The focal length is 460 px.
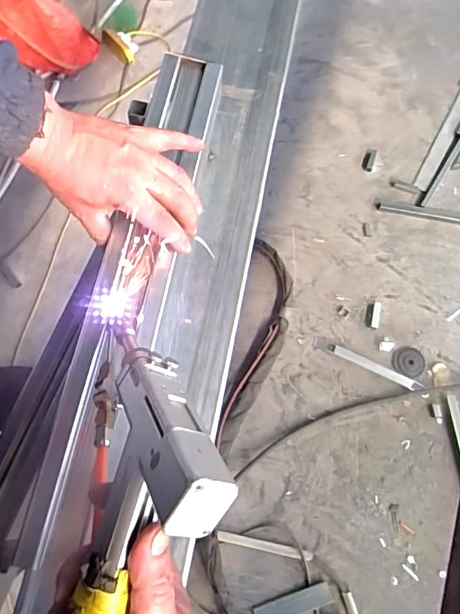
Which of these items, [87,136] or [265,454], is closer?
[87,136]

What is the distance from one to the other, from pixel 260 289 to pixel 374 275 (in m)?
0.367

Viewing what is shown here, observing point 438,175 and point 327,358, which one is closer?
point 327,358

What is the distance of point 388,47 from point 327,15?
0.271 meters

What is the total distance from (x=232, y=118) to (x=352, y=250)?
0.938 metres

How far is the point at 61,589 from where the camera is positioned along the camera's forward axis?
291mm

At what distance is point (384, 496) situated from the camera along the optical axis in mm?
1258

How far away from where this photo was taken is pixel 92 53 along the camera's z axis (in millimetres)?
1613

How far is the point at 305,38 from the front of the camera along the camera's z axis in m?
1.716

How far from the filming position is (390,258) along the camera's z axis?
146.7cm

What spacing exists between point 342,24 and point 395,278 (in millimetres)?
1027

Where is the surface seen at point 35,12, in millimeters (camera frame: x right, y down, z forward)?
(-616, -931, 1464)

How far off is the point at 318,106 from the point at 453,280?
75.7cm

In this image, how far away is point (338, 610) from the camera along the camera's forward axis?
1.157 m

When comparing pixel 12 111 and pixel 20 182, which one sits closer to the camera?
pixel 12 111

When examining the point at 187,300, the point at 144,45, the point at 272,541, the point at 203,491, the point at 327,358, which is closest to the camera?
the point at 203,491

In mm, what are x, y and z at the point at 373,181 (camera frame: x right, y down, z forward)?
(477, -418, 1539)

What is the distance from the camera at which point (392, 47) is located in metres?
1.717

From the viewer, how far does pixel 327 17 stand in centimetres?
176.1

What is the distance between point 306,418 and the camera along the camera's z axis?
51.58 inches

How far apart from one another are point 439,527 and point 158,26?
6.178ft

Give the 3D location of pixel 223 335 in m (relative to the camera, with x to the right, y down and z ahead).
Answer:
(-0.008, 0.032, 0.524)

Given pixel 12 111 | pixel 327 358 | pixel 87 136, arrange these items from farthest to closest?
pixel 327 358 > pixel 87 136 > pixel 12 111
